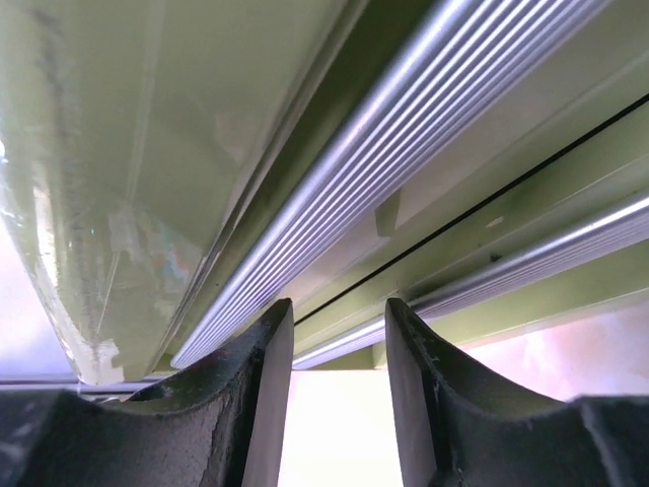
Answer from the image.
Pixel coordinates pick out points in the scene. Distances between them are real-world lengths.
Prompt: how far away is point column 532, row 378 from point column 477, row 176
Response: Just about 12.4 cm.

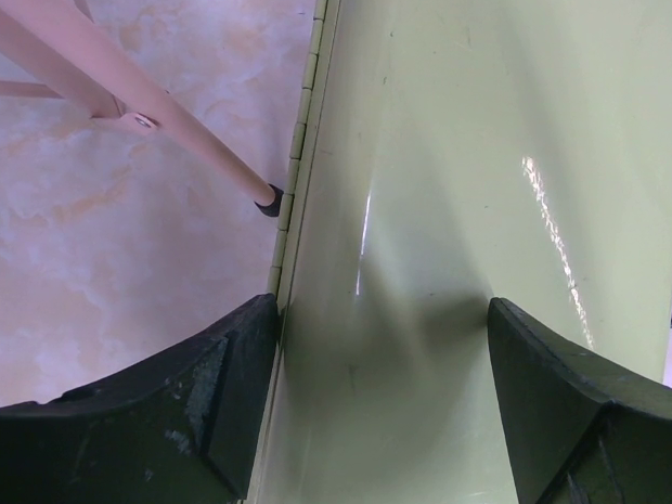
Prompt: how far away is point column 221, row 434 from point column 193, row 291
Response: Just about 24.1 cm.

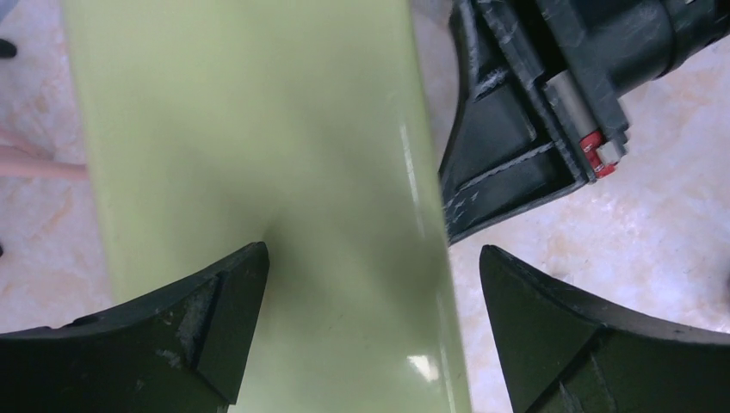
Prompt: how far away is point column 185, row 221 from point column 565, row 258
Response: Just about 29.8 cm.

